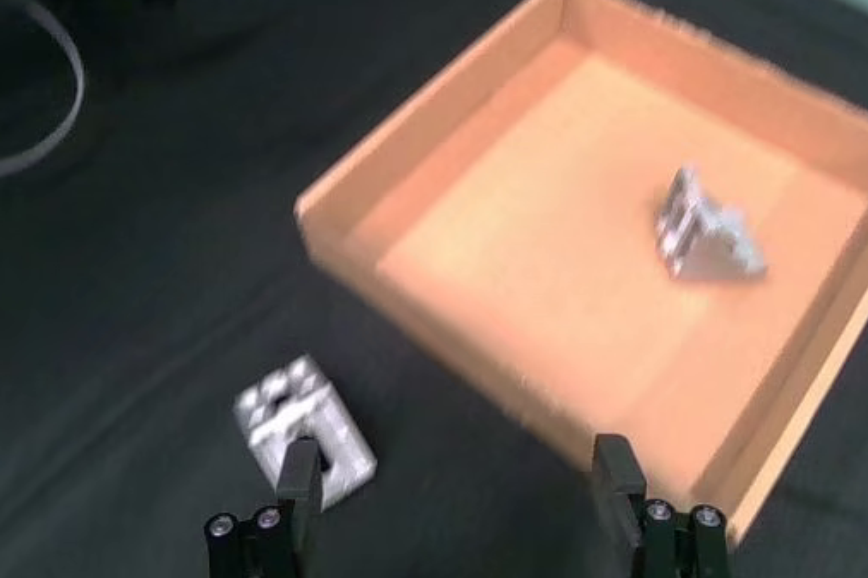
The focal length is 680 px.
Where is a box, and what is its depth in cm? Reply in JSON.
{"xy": [424, 314], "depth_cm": 26.2}
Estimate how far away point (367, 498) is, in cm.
25.7
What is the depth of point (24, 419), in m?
0.28
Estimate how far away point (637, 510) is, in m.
0.14
